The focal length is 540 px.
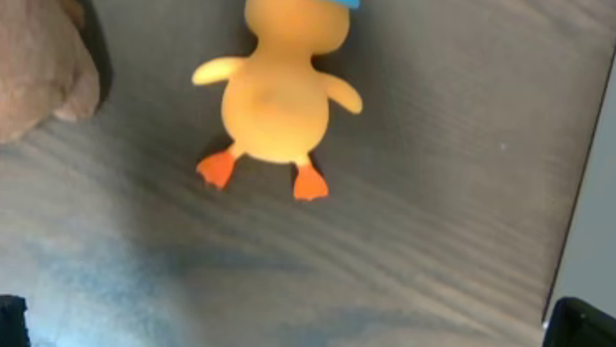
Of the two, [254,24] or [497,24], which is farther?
[497,24]

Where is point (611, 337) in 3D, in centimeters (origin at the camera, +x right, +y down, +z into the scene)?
(4.3, 2.3, 8.0)

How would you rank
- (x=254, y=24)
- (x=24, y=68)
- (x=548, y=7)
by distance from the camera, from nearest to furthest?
1. (x=24, y=68)
2. (x=254, y=24)
3. (x=548, y=7)

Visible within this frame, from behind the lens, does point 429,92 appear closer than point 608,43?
Yes

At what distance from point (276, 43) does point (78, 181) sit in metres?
0.11

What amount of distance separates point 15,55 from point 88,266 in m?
0.10

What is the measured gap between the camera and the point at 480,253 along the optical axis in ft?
0.96

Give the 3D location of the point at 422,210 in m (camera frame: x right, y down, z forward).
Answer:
(0.059, 0.019, 0.288)

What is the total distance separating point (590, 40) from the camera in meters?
0.33

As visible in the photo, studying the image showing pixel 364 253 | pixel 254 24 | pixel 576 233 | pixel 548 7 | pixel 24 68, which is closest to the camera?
pixel 24 68

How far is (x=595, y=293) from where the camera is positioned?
0.27 m

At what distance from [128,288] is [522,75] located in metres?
0.24

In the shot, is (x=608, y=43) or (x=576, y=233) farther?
(x=608, y=43)

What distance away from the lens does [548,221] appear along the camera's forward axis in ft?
1.01

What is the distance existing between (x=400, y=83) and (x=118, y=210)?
0.16 m

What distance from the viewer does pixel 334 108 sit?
0.28m

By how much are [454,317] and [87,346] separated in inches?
7.01

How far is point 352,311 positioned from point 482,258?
7.7 cm

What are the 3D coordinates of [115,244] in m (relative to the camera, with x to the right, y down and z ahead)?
(-0.089, 0.033, 0.246)

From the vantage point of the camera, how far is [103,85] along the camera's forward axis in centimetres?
25.4

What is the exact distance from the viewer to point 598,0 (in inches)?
13.28

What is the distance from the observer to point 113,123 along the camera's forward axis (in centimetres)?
25.2

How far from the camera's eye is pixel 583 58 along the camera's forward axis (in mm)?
328
